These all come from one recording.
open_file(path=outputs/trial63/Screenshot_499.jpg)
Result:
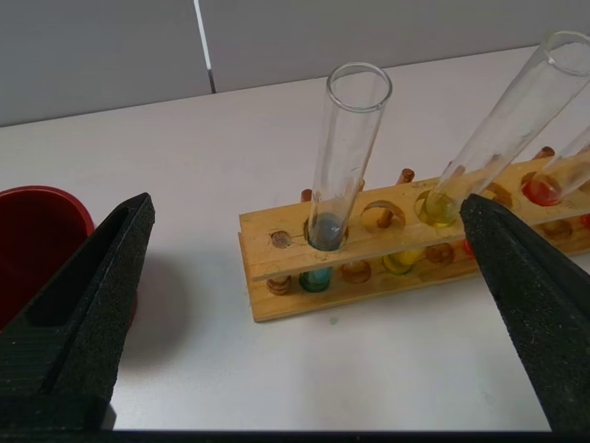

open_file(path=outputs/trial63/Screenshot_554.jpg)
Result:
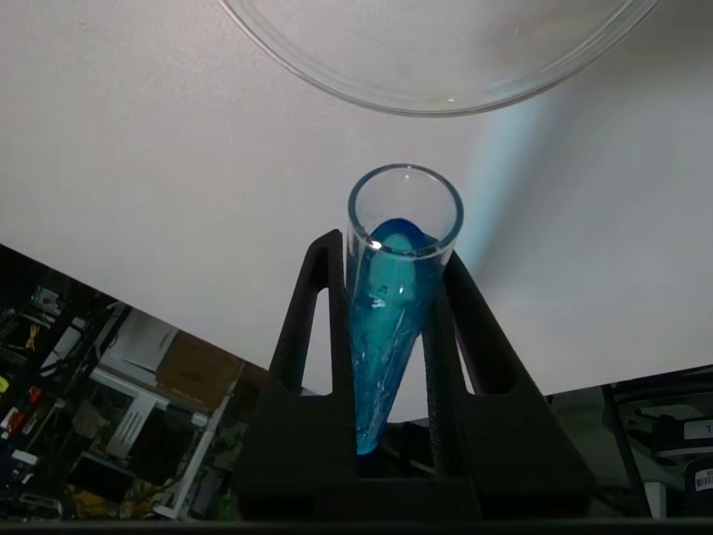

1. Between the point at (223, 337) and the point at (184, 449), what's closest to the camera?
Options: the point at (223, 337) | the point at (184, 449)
the point at (223, 337)
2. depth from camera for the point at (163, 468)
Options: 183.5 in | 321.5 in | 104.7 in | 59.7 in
104.7 in
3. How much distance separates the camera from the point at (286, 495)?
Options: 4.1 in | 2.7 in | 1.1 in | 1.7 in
2.7 in
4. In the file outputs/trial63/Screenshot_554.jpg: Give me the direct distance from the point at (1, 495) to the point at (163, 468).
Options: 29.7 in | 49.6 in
29.7 in
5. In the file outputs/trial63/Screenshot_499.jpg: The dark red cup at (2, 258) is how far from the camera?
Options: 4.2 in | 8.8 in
8.8 in
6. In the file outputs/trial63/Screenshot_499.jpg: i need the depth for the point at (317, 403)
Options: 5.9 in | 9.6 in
9.6 in
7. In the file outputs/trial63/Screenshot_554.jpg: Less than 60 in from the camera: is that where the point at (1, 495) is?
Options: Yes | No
No
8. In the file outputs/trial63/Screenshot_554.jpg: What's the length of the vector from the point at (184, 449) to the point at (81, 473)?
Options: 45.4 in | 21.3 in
21.3 in
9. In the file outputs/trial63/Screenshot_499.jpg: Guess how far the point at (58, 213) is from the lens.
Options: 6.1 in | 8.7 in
8.7 in
